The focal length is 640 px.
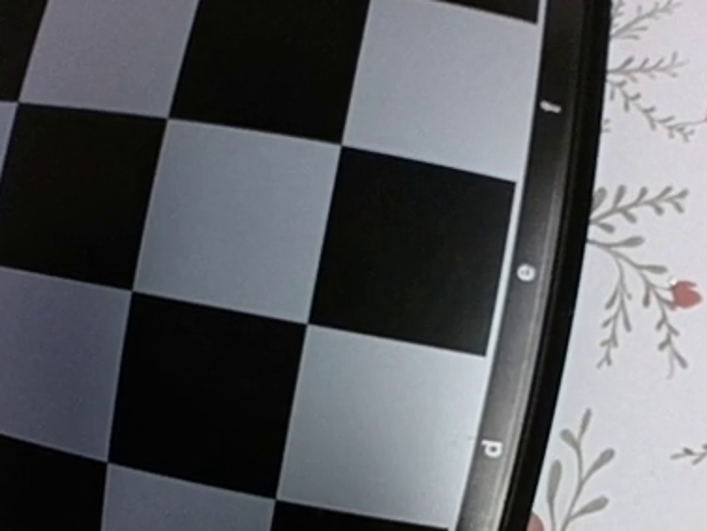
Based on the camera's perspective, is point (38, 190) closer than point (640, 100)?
Yes

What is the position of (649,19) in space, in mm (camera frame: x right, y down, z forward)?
(68, -58, 131)

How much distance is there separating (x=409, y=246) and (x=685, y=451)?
0.260 ft

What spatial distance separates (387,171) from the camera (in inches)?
4.34

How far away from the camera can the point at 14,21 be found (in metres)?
0.111

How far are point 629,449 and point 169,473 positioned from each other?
9.4 cm

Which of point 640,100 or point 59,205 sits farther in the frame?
point 640,100

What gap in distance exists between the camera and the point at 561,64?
11.3cm

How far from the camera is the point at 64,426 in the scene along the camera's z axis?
10.6 cm

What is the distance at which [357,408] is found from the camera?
0.107m

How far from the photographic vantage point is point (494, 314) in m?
0.109

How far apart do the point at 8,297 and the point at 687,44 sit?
0.155m

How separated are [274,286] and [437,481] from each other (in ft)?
0.146

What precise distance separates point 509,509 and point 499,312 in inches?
1.39

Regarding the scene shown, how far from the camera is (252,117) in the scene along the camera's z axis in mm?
110

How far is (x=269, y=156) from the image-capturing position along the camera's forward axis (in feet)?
0.361

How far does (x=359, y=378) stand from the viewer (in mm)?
108

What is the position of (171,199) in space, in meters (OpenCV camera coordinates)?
(-0.032, -0.012, 0.109)

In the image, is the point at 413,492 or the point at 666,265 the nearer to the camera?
the point at 413,492

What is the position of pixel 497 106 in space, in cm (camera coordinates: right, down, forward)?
(2.6, -2.9, 11.2)
